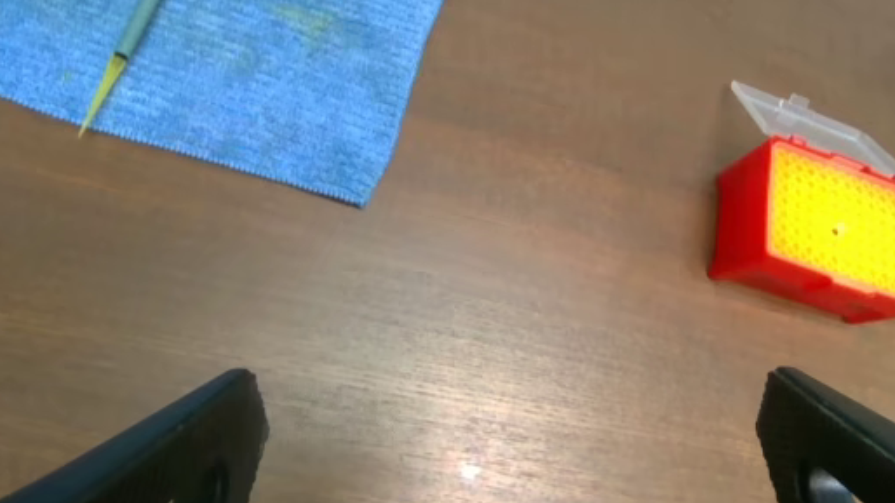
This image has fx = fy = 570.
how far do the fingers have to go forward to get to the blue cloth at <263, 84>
257 mm forward.
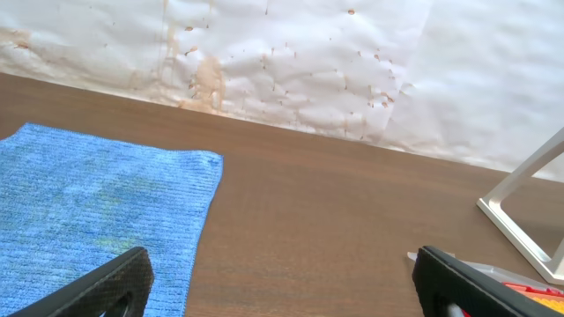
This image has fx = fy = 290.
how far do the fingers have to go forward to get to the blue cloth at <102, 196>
195 mm forward.
